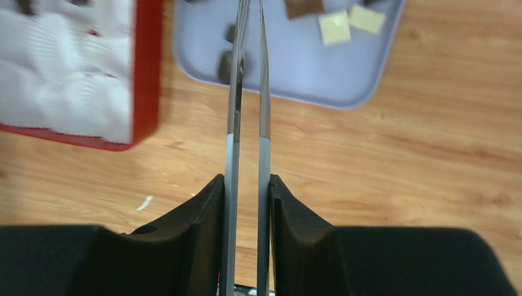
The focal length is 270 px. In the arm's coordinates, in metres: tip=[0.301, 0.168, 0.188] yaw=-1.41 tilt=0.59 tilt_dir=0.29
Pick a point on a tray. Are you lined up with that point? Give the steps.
Tray: at (323, 75)
Spot straight below the gripper: (266, 123)
Offset right in the picture ≈ 0.062 m
Offset up in the picture ≈ 0.055 m
Picture right, in the arm's axes = (cos(yaw), sin(yaw)) = (cos(-1.41), sin(-1.41)) = (0.160, -0.987)
Picture up, in the arm's axes = (-sin(yaw), cos(yaw)) = (0.987, 0.160)
Move = offset right × picture right + offset up × picture up = 0.062 × (0.160, -0.987) + 0.055 × (0.987, 0.160) = (0.064, -0.052) m
Target = tip + move = (0.301, 0.168) + (0.064, -0.052) = (0.365, 0.116) m
Length of the move = √(0.064² + (-0.052)²) = 0.082 m
Lined up (within 0.02 m)? 0.082 ≥ 0.02, so no
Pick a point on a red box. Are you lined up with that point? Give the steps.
Red box: at (142, 112)
Spot straight below the gripper: (266, 123)
Offset right in the picture ≈ -0.129 m
Offset up in the picture ≈ 0.018 m
Picture right, in the arm's axes = (cos(yaw), sin(yaw)) = (cos(-1.41), sin(-1.41)) = (0.160, -0.987)
Picture up, in the arm's axes = (-sin(yaw), cos(yaw)) = (0.987, 0.160)
Move = offset right × picture right + offset up × picture up = -0.129 × (0.160, -0.987) + 0.018 × (0.987, 0.160) = (-0.003, 0.130) m
Target = tip + move = (0.301, 0.168) + (-0.003, 0.130) = (0.298, 0.298) m
Length of the move = √((-0.003)² + 0.130²) = 0.130 m
Lined up (within 0.02 m)? 0.130 ≥ 0.02, so no
